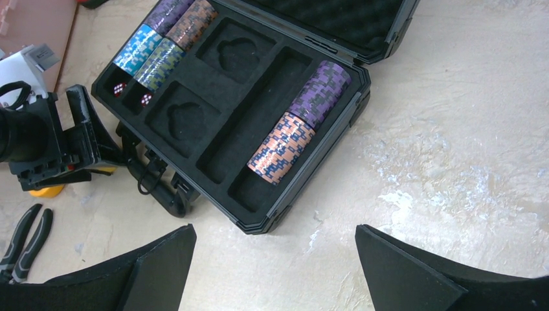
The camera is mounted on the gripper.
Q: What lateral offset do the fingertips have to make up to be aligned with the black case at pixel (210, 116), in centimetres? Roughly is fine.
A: 8 centimetres to the left or so.
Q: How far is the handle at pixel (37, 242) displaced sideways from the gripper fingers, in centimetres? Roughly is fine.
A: 35 centimetres to the left, approximately.
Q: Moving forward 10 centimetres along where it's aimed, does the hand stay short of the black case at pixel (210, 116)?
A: Yes.
